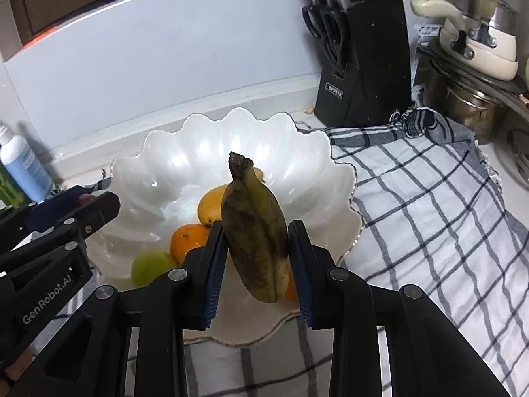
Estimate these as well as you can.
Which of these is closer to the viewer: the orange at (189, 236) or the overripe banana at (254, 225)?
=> the overripe banana
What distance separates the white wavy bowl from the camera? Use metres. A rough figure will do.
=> approximately 0.31 m
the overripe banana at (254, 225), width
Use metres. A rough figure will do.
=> approximately 0.03 m
